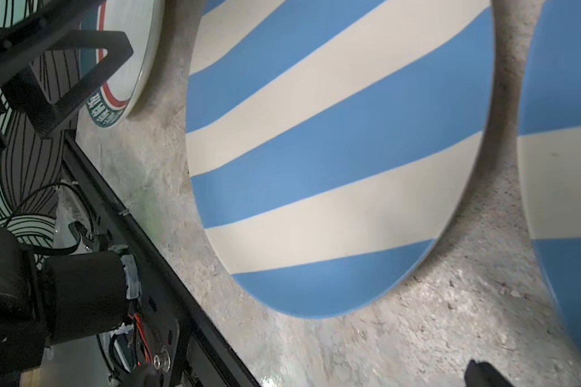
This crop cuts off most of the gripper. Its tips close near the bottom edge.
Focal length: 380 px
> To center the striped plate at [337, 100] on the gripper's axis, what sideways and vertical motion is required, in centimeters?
1.5 centimeters to the right, 3.3 centimeters up.
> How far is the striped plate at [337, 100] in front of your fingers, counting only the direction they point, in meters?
About 0.111 meters.
